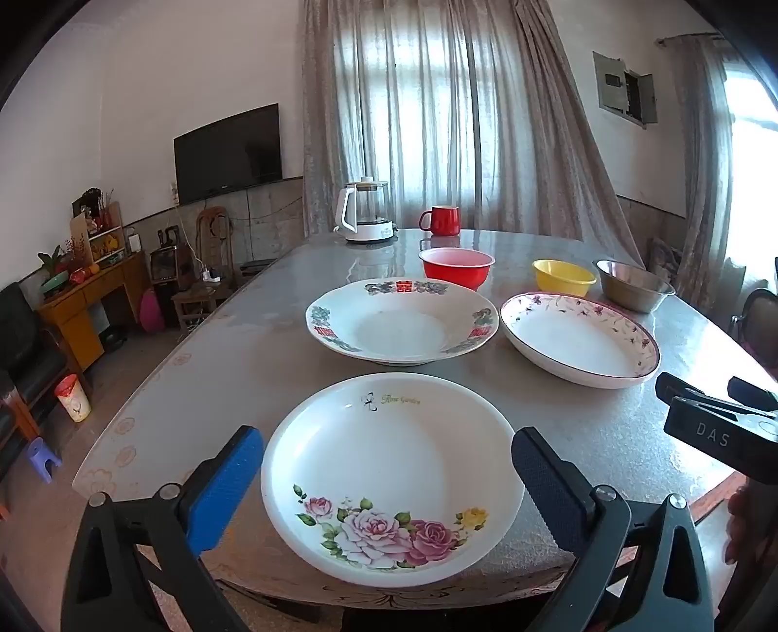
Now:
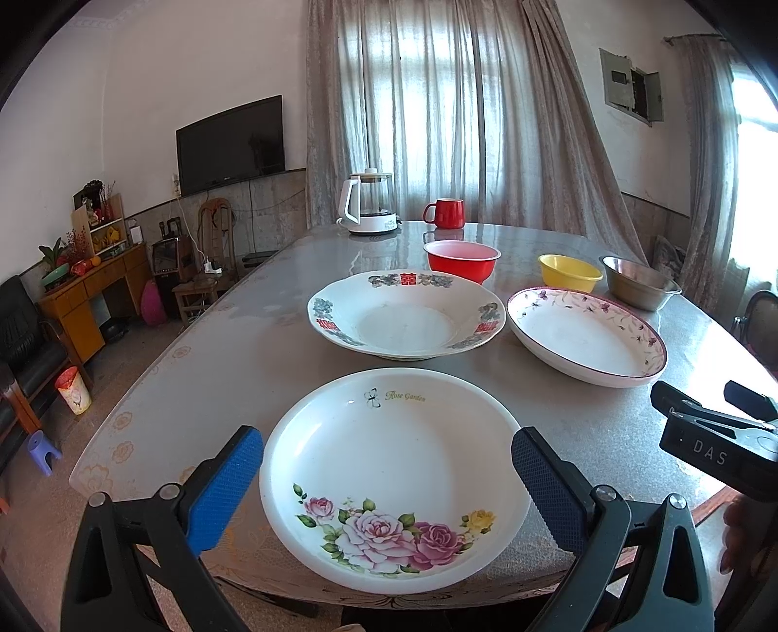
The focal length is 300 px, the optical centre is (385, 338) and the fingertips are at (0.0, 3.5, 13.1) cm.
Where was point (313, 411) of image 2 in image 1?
[312, 414]
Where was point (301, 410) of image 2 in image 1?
[300, 414]
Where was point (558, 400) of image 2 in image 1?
[550, 401]
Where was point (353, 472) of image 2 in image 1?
[351, 472]
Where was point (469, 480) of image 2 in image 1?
[463, 479]
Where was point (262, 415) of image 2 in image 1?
[262, 417]
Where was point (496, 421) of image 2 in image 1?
[489, 423]
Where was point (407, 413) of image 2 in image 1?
[402, 416]
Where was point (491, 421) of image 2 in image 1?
[485, 423]
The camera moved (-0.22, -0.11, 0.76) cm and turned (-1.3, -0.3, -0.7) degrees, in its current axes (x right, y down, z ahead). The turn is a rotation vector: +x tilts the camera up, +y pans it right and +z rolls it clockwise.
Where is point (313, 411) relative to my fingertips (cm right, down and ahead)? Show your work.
Same point in image 1: (312, 414)
Lens distortion: small
With the camera's turn undone = (312, 414) rotated by (1.3, 0.3, 0.7) degrees = (313, 406)
Shift in y = 406 − 411 = -5 px, too small to triangulate
Depth ≈ 18.9 cm
Right of the camera ≈ -4.7 cm
Down from the camera ≈ 4.7 cm
Offset = (right, down, depth) − fingertips = (-4.7, 4.7, 18.9) − (0.0, 3.5, 13.1) = (-4.7, 1.2, 5.8) cm
Would closing now pinch that exact spot? no
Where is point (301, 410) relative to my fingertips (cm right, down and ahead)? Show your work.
Same point in image 1: (300, 414)
Lens distortion: small
With the camera's turn undone = (300, 414) rotated by (1.3, 0.3, 0.7) degrees = (301, 406)
Shift in y = 406 − 410 = -4 px, too small to triangulate
Depth ≈ 18.4 cm
Right of the camera ≈ -5.4 cm
Down from the camera ≈ 4.6 cm
Offset = (right, down, depth) − fingertips = (-5.4, 4.6, 18.4) − (0.0, 3.5, 13.1) = (-5.4, 1.1, 5.3) cm
Would closing now pinch that exact spot? no
